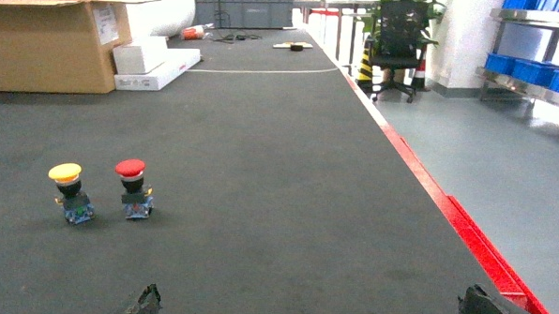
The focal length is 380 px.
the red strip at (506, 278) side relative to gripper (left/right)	Right
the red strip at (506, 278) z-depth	434 millimetres
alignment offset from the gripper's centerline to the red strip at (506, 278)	Right 256 millimetres; down 215 millimetres
